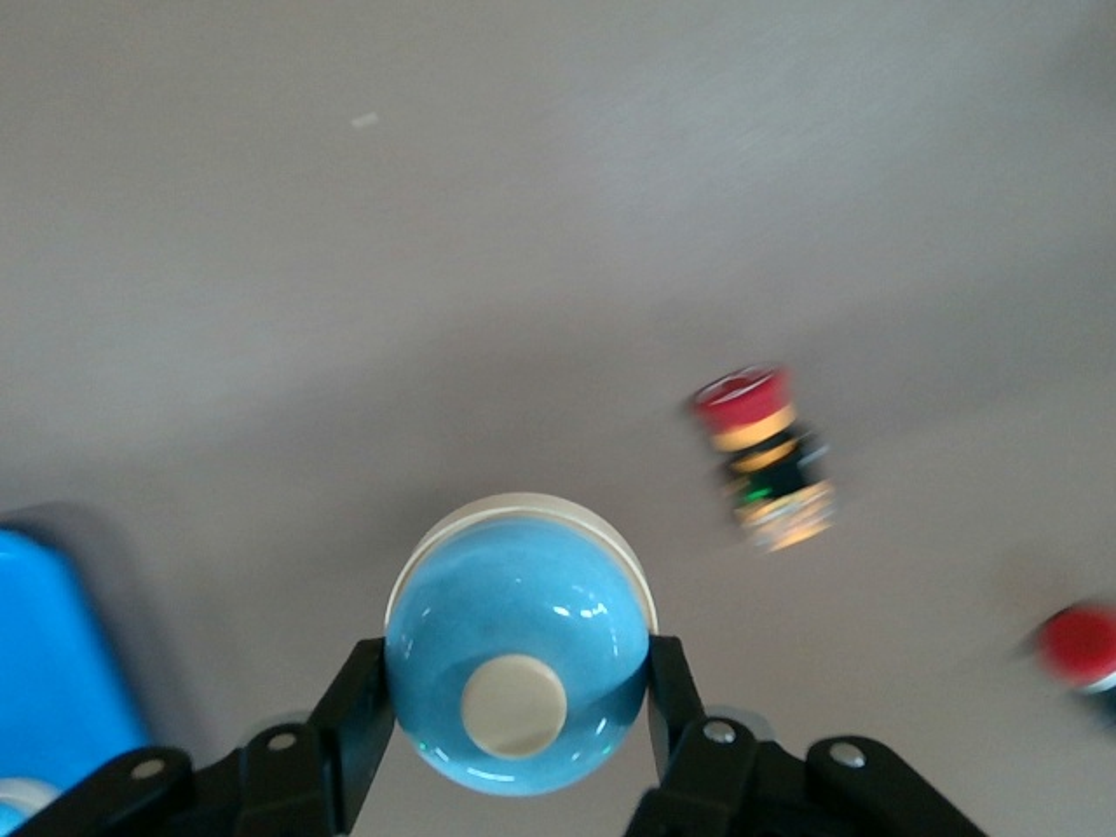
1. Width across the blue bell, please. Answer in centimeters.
5.6 cm or so.
